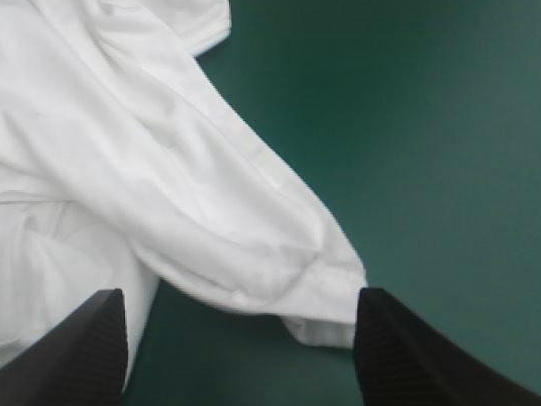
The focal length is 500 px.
Input: am i left of the sleeve at (313, 278)
Output: Yes.
Input: How far must the end effector move forward until its tips are level with the sleeve at (313, 278)? Use a full sentence.
Output: In the gripper's forward direction, the gap from the tips to the sleeve at (313, 278) measures 7.9cm.
